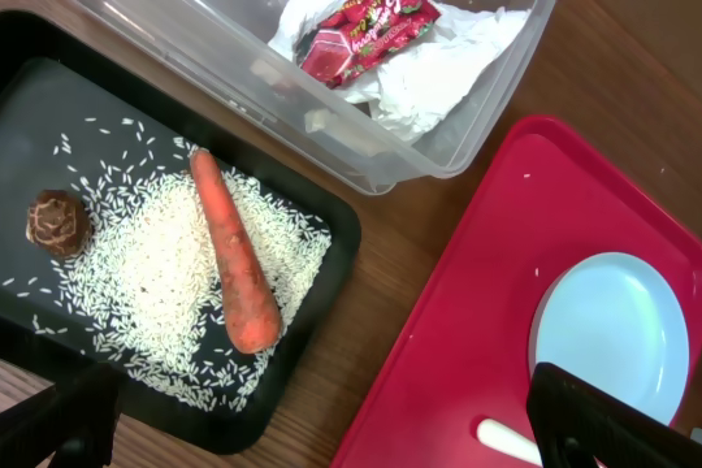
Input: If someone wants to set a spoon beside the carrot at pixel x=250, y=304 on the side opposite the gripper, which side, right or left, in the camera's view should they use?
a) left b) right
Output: a)
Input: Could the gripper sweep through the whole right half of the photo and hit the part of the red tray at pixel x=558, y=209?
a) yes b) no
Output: a)
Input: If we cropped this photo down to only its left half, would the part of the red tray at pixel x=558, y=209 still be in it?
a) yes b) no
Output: b)
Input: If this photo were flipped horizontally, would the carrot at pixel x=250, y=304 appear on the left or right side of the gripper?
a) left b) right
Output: b)
